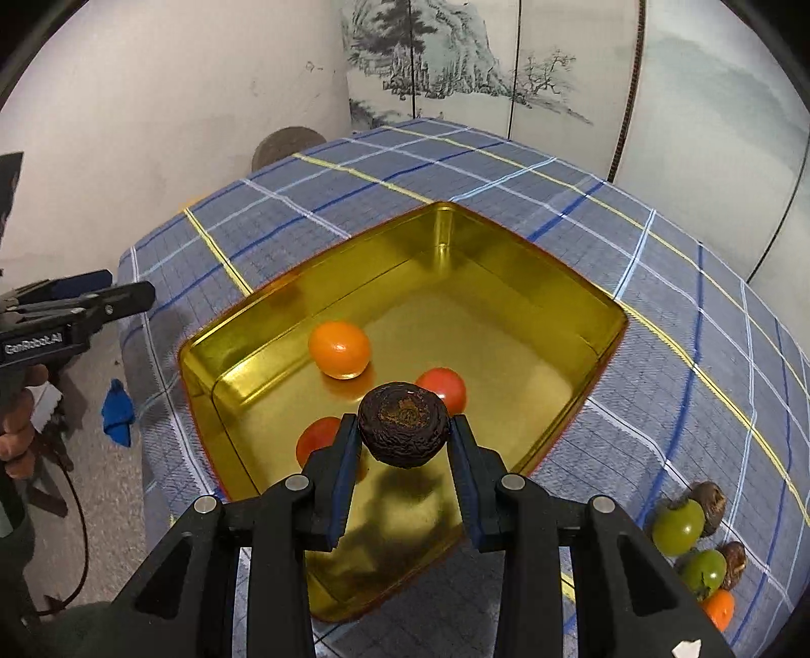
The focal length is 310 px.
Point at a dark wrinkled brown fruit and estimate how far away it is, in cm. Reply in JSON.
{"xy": [404, 425], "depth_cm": 10.4}
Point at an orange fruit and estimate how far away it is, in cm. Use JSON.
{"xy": [338, 350], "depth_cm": 17.5}
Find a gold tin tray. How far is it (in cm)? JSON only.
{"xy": [512, 243], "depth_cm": 21.3}
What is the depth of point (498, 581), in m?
0.12
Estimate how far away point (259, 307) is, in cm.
18.6
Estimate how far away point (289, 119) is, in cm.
126.1
